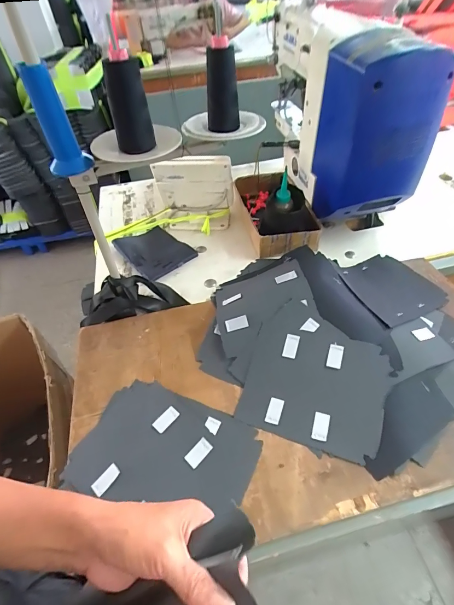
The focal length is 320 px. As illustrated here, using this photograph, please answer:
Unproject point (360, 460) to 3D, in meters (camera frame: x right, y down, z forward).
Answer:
(0.180, 0.213, 0.438)

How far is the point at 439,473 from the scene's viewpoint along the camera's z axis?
42.5cm

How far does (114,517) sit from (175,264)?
1.827 ft

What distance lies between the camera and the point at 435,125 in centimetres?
55.6

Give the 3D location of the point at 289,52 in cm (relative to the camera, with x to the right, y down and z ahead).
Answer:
(15.9, -63.7, 82.7)

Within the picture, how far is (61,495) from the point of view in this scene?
251 mm

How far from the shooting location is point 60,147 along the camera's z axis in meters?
0.53

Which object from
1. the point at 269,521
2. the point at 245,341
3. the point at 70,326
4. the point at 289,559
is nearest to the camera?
the point at 269,521

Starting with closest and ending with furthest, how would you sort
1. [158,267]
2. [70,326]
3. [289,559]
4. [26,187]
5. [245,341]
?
[245,341]
[158,267]
[289,559]
[70,326]
[26,187]

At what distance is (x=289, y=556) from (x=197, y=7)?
2.21 metres

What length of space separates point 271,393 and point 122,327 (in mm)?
307

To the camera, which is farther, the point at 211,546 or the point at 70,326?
the point at 70,326

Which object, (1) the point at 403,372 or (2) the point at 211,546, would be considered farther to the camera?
(1) the point at 403,372

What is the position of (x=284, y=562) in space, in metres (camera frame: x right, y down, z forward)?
(0.172, 0.774, 0.967)

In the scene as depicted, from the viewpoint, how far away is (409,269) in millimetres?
695

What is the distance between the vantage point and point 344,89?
1.766 feet

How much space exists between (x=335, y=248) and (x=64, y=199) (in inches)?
79.08

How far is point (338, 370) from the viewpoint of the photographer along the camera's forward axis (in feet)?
1.61

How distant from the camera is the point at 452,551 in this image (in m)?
1.02

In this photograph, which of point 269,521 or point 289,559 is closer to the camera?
point 269,521

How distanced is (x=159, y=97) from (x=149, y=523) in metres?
2.19

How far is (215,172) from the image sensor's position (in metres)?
0.72

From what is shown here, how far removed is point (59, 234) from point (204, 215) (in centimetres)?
195.9
